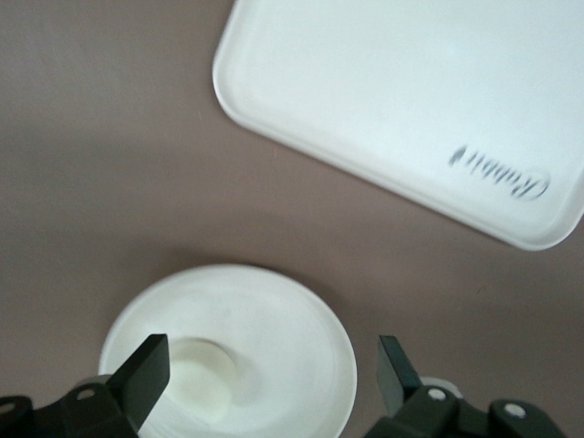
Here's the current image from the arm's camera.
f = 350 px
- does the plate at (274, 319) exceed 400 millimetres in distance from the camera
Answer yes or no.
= No
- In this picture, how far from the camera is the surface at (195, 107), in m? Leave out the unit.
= 0.257
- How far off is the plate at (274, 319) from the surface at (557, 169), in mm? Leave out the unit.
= 257
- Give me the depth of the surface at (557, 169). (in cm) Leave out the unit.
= 27.9
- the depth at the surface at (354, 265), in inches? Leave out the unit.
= 11.4
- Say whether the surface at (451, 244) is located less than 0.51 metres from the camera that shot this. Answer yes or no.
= Yes
